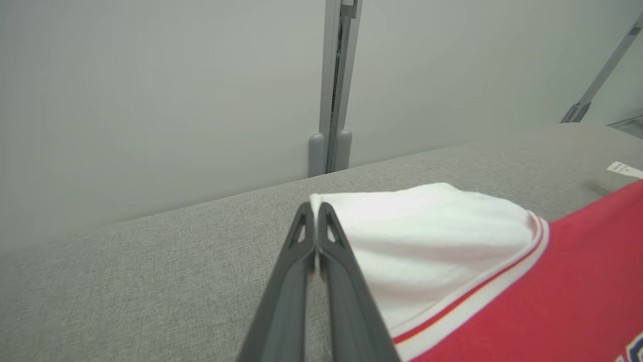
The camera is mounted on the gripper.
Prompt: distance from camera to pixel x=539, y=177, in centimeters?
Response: About 29.9 centimeters.

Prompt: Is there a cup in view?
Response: No, there's no cup.

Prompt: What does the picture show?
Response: A gripper's dark fingers are at a red and white piece of fabric on a grey surface, with pale panels and metal posts behind it.

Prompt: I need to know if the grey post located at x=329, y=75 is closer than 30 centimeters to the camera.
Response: Nope.

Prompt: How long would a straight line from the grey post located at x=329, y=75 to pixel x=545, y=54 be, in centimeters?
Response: About 66.6 centimeters.

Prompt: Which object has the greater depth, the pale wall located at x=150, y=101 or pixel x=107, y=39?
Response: The pale wall located at x=150, y=101.

